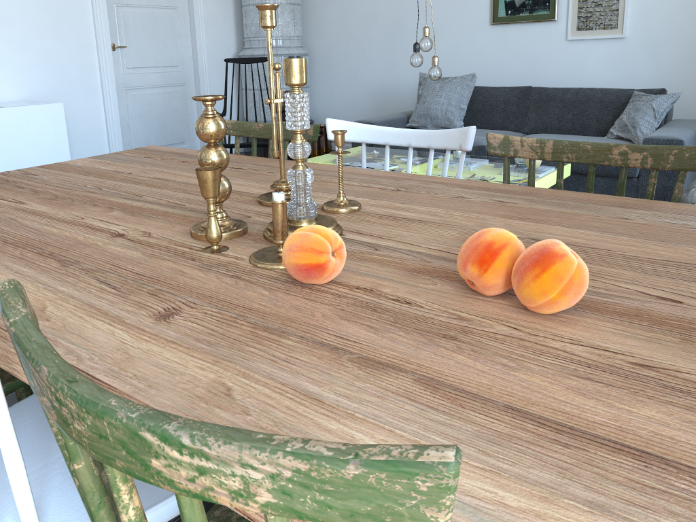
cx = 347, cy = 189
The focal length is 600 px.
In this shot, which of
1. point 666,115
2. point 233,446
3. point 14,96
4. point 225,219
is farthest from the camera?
point 14,96

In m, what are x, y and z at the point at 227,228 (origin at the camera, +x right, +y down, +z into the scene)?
(-0.21, 0.07, 1.05)

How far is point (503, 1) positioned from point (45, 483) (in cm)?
496

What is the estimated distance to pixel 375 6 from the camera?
5791 millimetres

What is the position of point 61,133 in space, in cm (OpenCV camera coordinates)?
(-206, -40, 430)

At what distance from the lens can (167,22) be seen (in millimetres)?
5630

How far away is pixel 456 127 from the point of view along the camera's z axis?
15.5ft

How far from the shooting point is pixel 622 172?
130 cm

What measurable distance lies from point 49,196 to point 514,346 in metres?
1.19

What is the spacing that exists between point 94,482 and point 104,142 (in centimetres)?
514

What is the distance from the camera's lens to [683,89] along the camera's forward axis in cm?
438

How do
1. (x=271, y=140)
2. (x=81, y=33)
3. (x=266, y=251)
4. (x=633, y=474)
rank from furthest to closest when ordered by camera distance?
(x=81, y=33) → (x=271, y=140) → (x=266, y=251) → (x=633, y=474)

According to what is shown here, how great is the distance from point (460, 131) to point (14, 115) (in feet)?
11.8

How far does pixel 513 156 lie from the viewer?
4.60 ft

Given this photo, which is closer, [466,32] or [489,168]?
[466,32]

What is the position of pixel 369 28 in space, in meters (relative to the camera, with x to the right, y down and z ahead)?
(0.21, -1.58, 5.88)

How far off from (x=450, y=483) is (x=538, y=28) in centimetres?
507

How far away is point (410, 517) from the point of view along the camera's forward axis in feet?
1.03

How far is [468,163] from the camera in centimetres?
1021

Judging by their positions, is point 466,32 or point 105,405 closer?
point 105,405

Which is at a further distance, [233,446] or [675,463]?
[675,463]

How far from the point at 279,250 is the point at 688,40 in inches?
173

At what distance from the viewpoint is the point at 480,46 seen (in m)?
5.24
